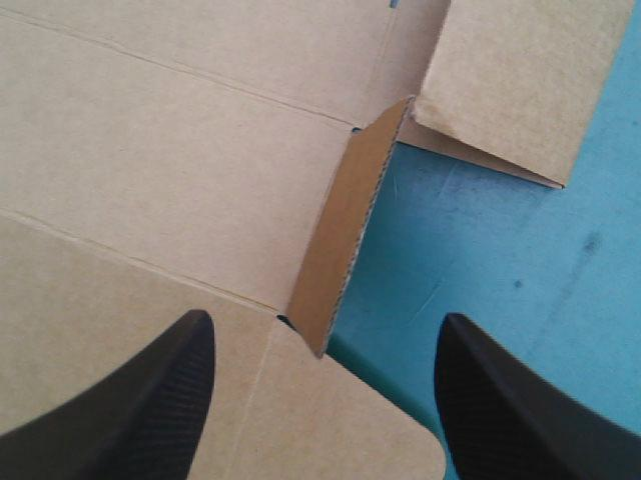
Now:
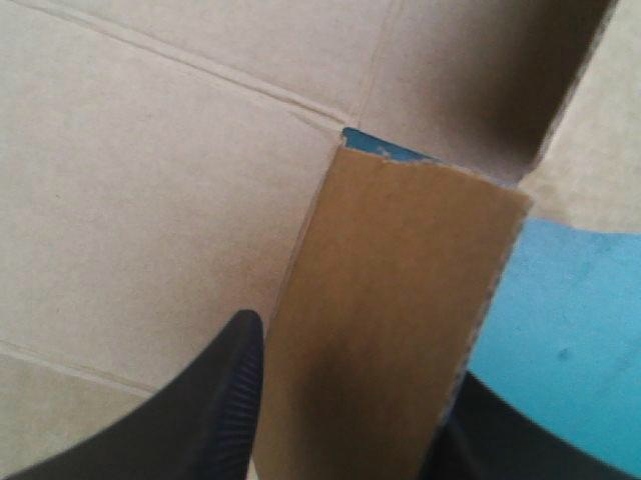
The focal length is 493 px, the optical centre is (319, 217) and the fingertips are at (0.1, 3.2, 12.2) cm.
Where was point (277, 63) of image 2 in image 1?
[313, 93]
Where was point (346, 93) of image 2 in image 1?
[353, 107]
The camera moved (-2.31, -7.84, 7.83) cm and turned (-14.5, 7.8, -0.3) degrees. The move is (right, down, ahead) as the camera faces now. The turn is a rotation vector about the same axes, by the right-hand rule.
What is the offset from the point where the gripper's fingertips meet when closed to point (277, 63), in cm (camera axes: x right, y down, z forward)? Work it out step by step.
Same point in image 1: (313, 93)
Lens distortion: small
With the camera's turn undone = (313, 93) rotated by (14.5, -7.8, 0.3) degrees = (242, -55)
Disparity in y = -55 − 63 = -118 px
Pixels from centre = -55 − 217 = -272 px
Depth = (focal length × move down − pixels from centre × move ahead) / disparity = (493 × (-7.84) − (-272) × 7.83) / (-118) = (-3865.12 − (-2129.76)) / (-118) = -1735.36 / (-118) = 14.7 cm
Right of the camera = (x − centre x) × depth / focal length = (277 − 319) × 14.7 / 493 = -1.3 cm
Down from the camera = (y − centre y) × depth / focal length = (63 − 217) × 14.7 / 493 = -4.6 cm
Offset = (right, down, depth) − fingertips = (-1.3, -4.6, 14.7) − (0.1, 3.2, 12.2) = (-1.4, -7.8, 2.5) cm
Would closing now pinch that exact spot? no
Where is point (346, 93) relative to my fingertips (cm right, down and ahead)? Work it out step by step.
Same point in image 1: (353, 107)
Lens distortion: small
With the camera's turn undone = (353, 107) rotated by (14.5, -7.8, 0.3) degrees = (286, -35)
Disparity in y = -35 − 93 = -128 px
Pixels from centre = -35 − 217 = -252 px
Depth = (focal length × move down − pixels from centre × move ahead) / disparity = (493 × (-7.84) − (-252) × 7.83) / (-128) = (-3865.12 − (-1973.16)) / (-128) = -1891.96 / (-128) = 14.8 cm
Right of the camera = (x − centre x) × depth / focal length = (346 − 319) × 14.8 / 493 = 0.8 cm
Down from the camera = (y − centre y) × depth / focal length = (93 − 217) × 14.8 / 493 = -3.7 cm
Offset = (right, down, depth) − fingertips = (0.8, -3.7, 14.8) − (0.1, 3.2, 12.2) = (0.7, -6.9, 2.6) cm
Would closing now pinch that exact spot? no
